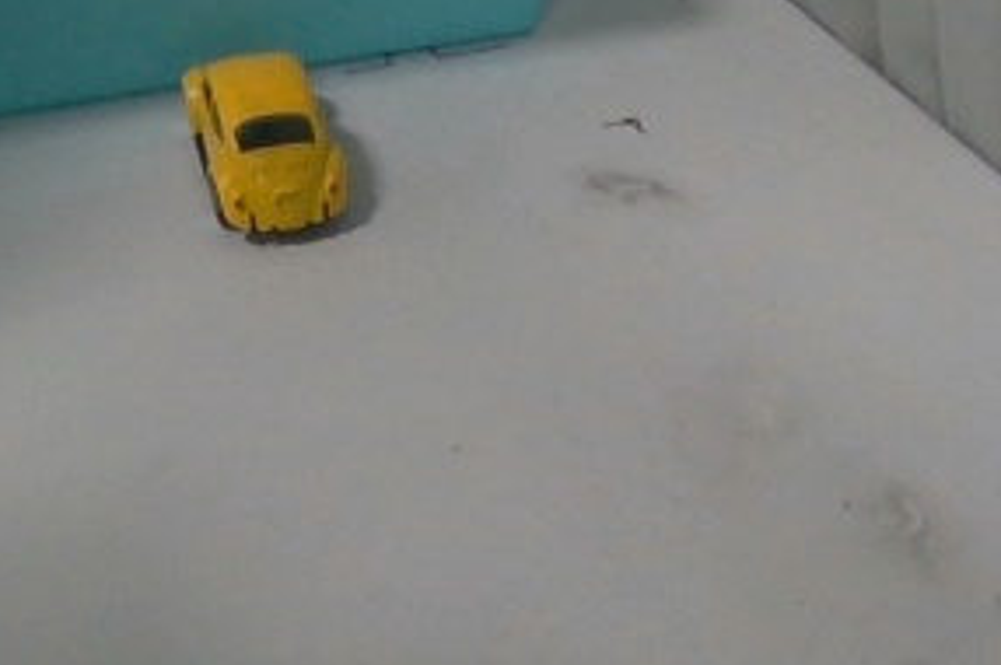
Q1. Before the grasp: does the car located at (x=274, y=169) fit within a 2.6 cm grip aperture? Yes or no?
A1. No

